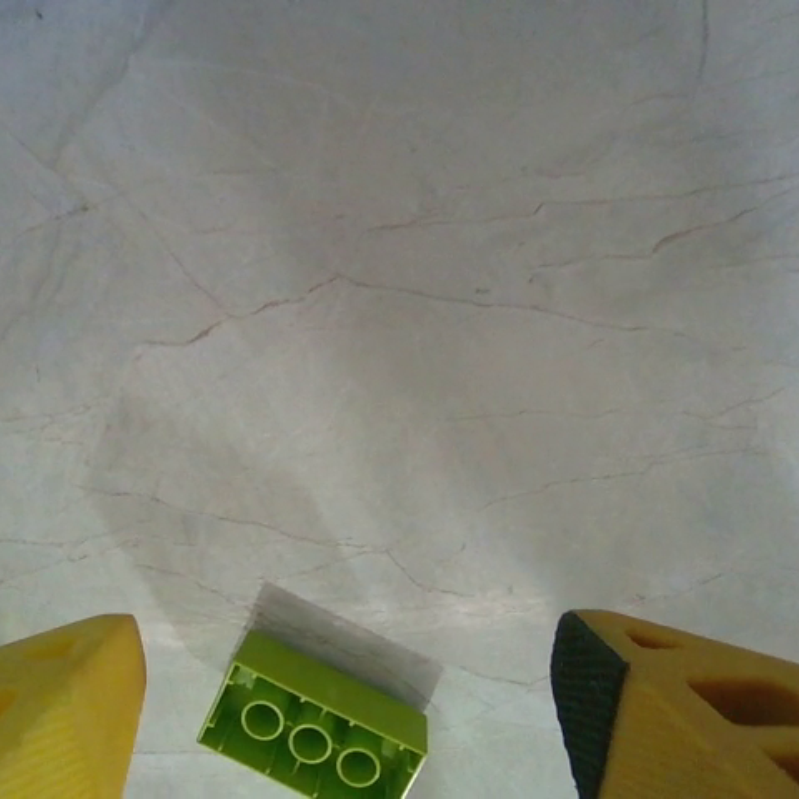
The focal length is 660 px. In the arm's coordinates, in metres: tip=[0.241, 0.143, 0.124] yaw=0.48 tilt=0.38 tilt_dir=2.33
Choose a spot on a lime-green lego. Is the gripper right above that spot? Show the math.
Lime-green lego: at (297, 719)
Going straight down, the gripper lands at: (386, 482)
Error right in the image ≈ -0.027 m
Error up in the image ≈ -0.072 m
Image right, in the arm's axes = (cos(yaw), sin(yaw)) = (cos(0.48), sin(0.48)) = (0.887, 0.462)
Image up, in the arm's axes = (-sin(yaw), cos(yaw)) = (-0.462, 0.887)
Move = error right × image right + error up × image up = -0.027 × (0.887, 0.462) + (-0.072) × (-0.462, 0.887) = (0.009, -0.076) m
Target = tip + move = (0.241, 0.143) + (0.009, -0.076) = (0.250, 0.067) m
Length of the move = √(0.009² + (-0.076)²) = 0.077 m
Lined up (within 0.02 m)? 0.077 ≥ 0.02, so no
